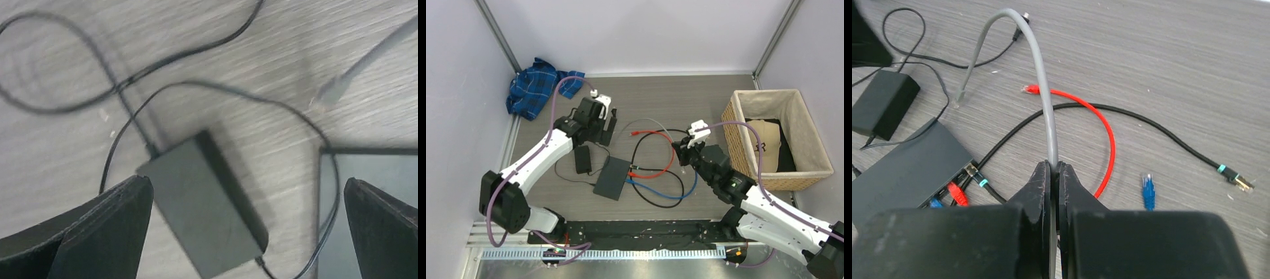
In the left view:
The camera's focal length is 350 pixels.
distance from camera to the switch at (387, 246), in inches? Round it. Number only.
4

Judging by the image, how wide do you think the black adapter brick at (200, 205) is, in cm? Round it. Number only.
6

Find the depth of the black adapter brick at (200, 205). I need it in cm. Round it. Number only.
27

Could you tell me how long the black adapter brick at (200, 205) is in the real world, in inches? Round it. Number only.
4

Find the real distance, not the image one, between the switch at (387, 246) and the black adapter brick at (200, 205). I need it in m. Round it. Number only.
0.18

